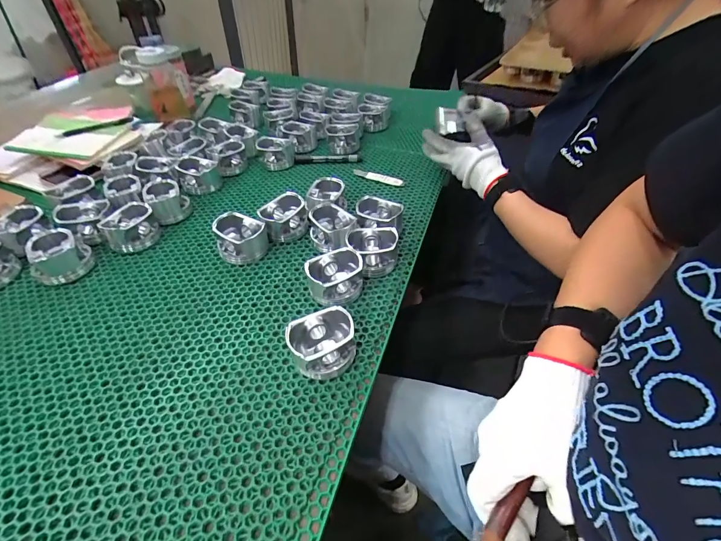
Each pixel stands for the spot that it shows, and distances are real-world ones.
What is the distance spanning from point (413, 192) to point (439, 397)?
0.372m

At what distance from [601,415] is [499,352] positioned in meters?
0.494

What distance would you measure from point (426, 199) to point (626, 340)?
1.588ft

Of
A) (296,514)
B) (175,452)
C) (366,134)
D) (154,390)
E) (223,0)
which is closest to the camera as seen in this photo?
(296,514)

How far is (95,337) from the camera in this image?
0.435m

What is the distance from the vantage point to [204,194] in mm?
659

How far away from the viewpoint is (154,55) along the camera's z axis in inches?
29.14

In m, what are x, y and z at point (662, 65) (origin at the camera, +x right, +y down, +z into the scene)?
(0.386, -0.262, 0.442)

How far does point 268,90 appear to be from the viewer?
951 mm

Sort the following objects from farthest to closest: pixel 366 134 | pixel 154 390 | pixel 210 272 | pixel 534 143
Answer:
pixel 366 134, pixel 534 143, pixel 210 272, pixel 154 390

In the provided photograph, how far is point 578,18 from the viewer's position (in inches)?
18.87

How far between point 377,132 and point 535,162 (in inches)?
14.91

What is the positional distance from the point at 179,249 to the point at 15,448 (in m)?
0.299

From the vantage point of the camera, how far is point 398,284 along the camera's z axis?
50.2 cm

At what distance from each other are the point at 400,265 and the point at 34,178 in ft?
2.352

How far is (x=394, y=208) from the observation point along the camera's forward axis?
1.841 ft

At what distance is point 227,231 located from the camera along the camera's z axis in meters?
0.548

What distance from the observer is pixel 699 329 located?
0.171 m

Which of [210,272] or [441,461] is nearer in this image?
[441,461]

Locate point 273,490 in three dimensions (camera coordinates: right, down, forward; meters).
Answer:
(-0.080, 0.202, 0.318)

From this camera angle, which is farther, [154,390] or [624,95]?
[624,95]

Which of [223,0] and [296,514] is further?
[223,0]

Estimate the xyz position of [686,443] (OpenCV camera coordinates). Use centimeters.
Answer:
(15.0, 8.0, 15.9)
